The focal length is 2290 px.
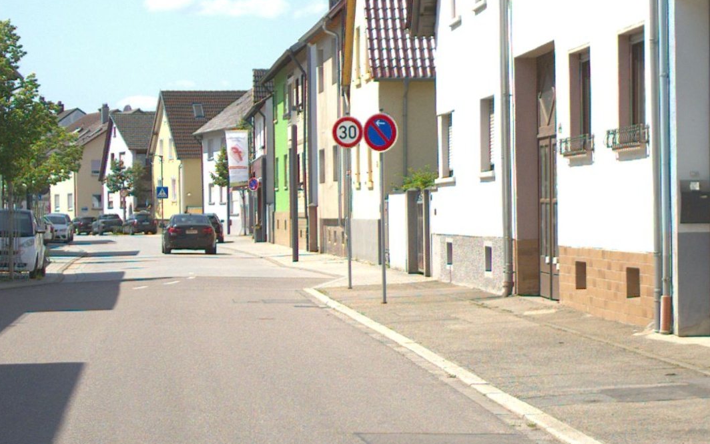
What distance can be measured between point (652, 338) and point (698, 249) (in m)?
1.05

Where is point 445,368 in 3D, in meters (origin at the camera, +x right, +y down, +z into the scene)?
(0.86, 1.39, 21.91)

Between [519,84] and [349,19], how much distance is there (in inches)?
1248

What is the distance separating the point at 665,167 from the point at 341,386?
292 inches

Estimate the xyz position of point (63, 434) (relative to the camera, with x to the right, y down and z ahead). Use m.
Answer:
(-1.95, 1.42, 15.25)

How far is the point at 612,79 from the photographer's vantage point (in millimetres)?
28768

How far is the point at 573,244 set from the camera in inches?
1328

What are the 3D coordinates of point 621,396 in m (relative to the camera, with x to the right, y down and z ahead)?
(2.08, 1.35, 17.95)

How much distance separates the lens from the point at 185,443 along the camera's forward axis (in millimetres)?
14749

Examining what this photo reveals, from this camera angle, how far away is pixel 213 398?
18.1 m

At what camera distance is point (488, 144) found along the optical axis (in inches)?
1585

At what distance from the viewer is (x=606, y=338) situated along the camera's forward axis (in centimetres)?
2473

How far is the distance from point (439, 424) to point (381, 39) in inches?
1865

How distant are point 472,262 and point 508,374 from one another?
22117mm

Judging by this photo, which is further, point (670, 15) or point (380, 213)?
point (380, 213)

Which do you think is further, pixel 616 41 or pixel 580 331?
pixel 616 41

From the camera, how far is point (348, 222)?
74273 mm

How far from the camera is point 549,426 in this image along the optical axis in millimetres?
16273

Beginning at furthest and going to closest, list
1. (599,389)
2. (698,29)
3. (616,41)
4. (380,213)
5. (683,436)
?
(380,213)
(616,41)
(698,29)
(599,389)
(683,436)

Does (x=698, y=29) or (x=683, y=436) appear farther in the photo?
(x=698, y=29)

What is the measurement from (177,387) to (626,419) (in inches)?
175

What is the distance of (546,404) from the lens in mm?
17767

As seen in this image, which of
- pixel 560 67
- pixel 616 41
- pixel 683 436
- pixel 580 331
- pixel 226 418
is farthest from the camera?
pixel 560 67
